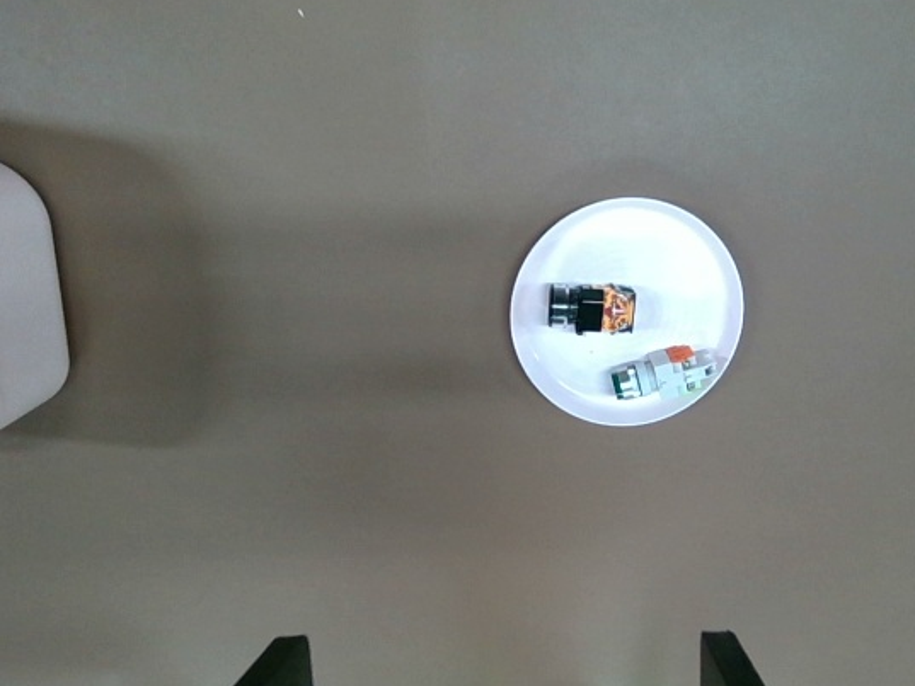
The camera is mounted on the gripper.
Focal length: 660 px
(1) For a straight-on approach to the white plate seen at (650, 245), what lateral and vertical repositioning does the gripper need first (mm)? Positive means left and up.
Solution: [-93, 143]
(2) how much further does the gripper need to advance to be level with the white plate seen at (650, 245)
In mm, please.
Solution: 369
